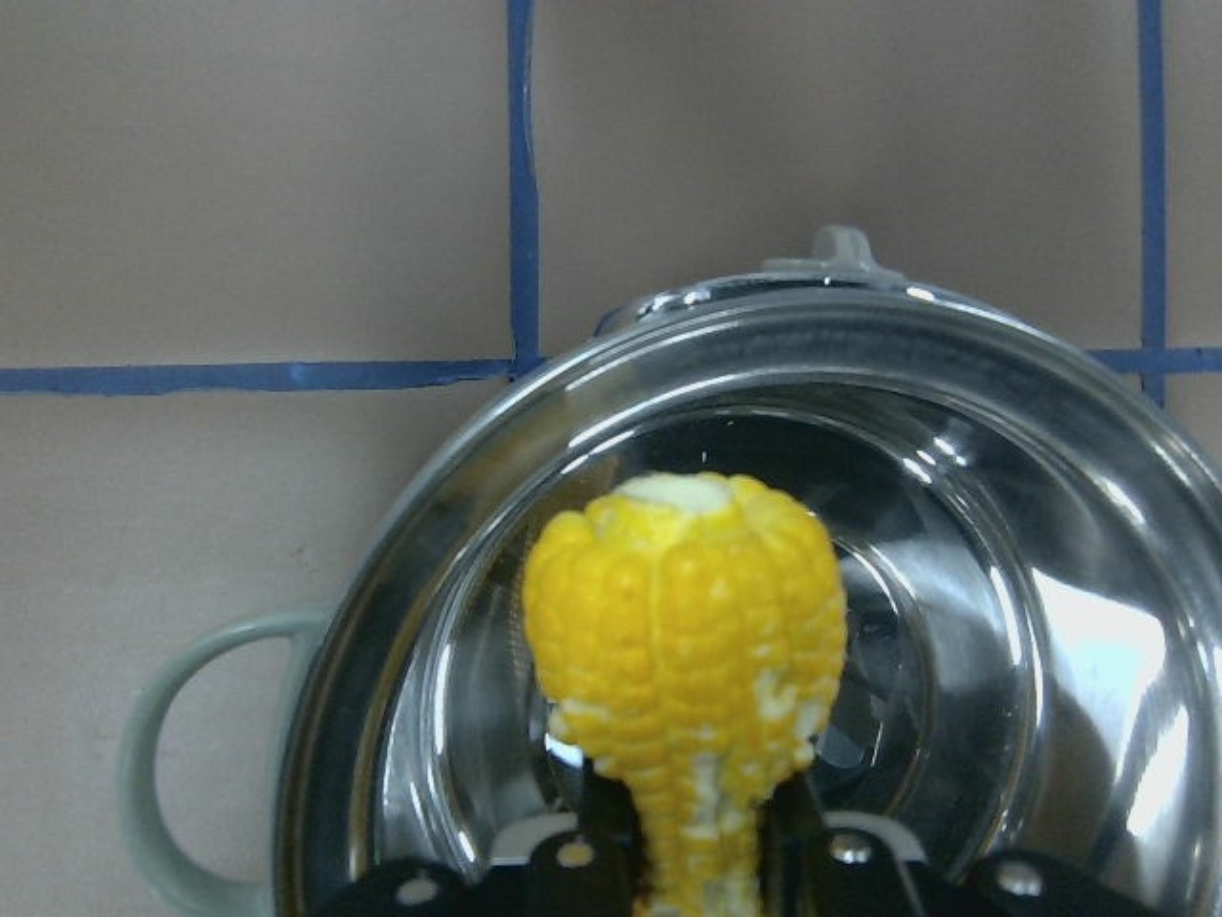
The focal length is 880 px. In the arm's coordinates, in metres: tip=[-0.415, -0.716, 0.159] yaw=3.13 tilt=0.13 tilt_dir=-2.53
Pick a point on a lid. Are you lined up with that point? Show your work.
Lid: pixel (1024, 520)
Spot straight below the gripper: (684, 778)
Error right in the image ≈ 0.102 m
Error up in the image ≈ 0.039 m
Image right, in the arm's axes = (cos(yaw), sin(yaw)) = (cos(3.13), sin(3.13)) = (-1.000, 0.012)
Image up, in the arm's axes = (-sin(yaw), cos(yaw)) = (-0.012, -1.000)
Move = error right × image right + error up × image up = 0.102 × (-1.000, 0.012) + 0.039 × (-0.012, -1.000) = (-0.102, -0.038) m
Target = tip + move = (-0.415, -0.716) + (-0.102, -0.038) = (-0.517, -0.754) m
Length of the move = √((-0.102)² + (-0.038)²) = 0.109 m
Lined up (within 0.02 m)? 0.109 ≥ 0.02, so no
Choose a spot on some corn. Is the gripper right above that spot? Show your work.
Corn: pixel (684, 600)
Spot straight below the gripper: (684, 778)
Error right in the image ≈ -0.005 m
Error up in the image ≈ 0.038 m
Image right, in the arm's axes = (cos(yaw), sin(yaw)) = (cos(3.13), sin(3.13)) = (-1.000, 0.012)
Image up, in the arm's axes = (-sin(yaw), cos(yaw)) = (-0.012, -1.000)
Move = error right × image right + error up × image up = -0.005 × (-1.000, 0.012) + 0.038 × (-0.012, -1.000) = (0.005, -0.038) m
Target = tip + move = (-0.415, -0.716) + (0.005, -0.038) = (-0.410, -0.754) m
Length of the move = √(0.005² + (-0.038)²) = 0.038 m
Lined up (within 0.02 m)? 0.038 ≥ 0.02, so no
